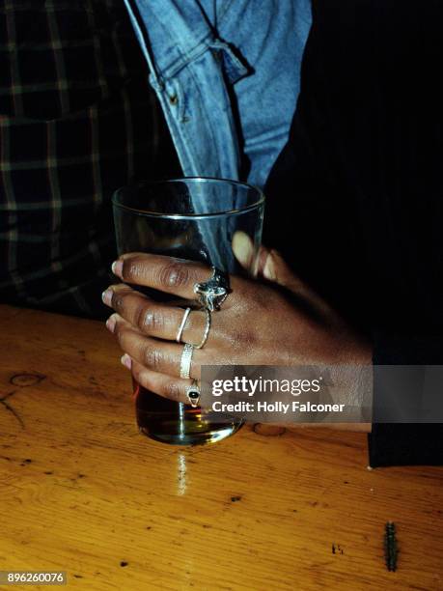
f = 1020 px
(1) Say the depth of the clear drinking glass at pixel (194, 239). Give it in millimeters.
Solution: Around 551 mm.
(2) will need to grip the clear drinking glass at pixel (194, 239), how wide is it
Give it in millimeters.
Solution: Around 77 mm.
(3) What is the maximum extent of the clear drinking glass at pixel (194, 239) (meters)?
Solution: Around 0.150 m.
